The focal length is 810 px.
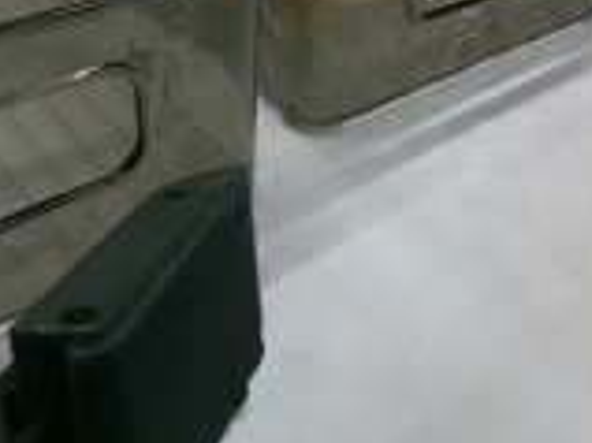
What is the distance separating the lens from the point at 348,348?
19.7 centimetres

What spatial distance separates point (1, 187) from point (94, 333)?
16.7cm

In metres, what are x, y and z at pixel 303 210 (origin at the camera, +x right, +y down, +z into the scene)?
(0.003, -0.003, 0.227)

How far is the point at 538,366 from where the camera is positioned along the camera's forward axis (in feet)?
0.64

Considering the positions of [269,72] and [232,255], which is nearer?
[232,255]

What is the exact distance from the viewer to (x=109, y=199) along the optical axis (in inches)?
7.48

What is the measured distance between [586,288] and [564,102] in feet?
0.28

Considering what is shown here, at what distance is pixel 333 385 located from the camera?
0.19m

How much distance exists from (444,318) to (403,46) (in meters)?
0.09

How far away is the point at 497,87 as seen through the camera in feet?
0.89

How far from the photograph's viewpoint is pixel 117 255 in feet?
0.27

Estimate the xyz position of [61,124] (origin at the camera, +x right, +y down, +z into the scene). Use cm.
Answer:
(-6.4, -2.8, 24.3)

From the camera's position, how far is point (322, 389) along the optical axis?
0.19 metres

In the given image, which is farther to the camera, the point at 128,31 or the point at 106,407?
the point at 128,31

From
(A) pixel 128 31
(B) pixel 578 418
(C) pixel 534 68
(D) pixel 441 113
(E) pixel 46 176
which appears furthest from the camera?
(C) pixel 534 68

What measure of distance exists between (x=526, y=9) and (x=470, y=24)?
28 millimetres

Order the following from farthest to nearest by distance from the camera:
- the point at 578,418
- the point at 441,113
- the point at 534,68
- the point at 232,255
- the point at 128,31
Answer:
1. the point at 534,68
2. the point at 441,113
3. the point at 578,418
4. the point at 128,31
5. the point at 232,255

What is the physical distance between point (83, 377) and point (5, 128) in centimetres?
18.7

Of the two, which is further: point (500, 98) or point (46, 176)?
point (500, 98)

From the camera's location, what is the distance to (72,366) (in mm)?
69

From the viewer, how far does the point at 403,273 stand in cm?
21.3

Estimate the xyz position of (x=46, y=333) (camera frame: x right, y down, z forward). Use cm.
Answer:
(-1.9, 0.9, 7.1)

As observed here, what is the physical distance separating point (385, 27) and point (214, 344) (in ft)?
0.53
